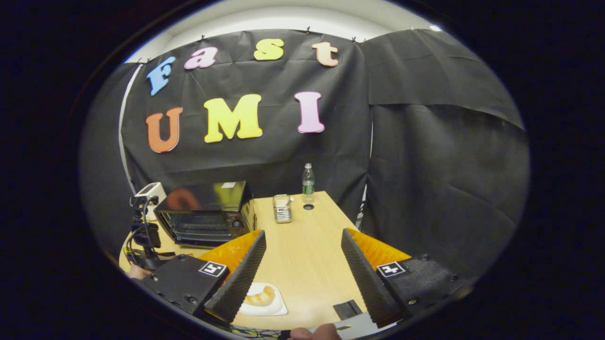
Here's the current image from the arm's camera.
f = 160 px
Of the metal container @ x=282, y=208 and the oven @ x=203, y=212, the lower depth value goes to the oven.
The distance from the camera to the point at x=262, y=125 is 32.2 inches.
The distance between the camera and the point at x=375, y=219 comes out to 37.8 inches.
